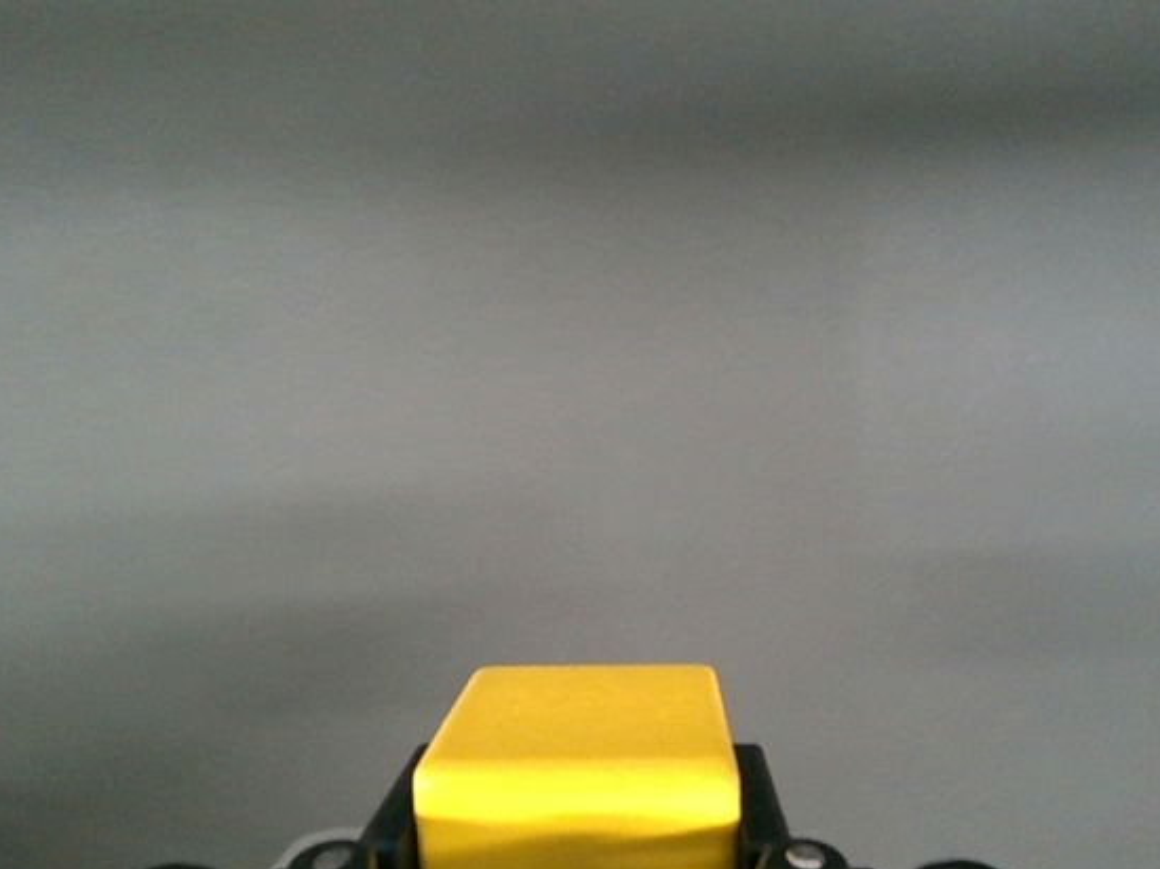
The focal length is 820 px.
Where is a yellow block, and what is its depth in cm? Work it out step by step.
Location: (574, 789)
Edge pixels: (418, 839), (735, 839)
Span in the image = 735 − 418 = 317 px
Actual span ≈ 4.6 cm
Distance = focal length × actual span / span in the image = 820 × 4.6 / 317 = 11.9 cm
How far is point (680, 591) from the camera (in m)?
0.432
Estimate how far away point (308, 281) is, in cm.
39.8
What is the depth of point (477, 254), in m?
0.394
